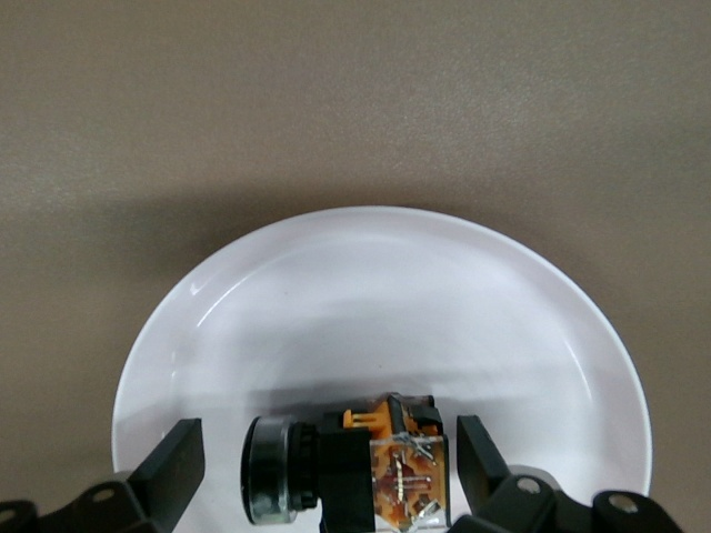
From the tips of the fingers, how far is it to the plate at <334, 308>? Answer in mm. About 45 millimetres
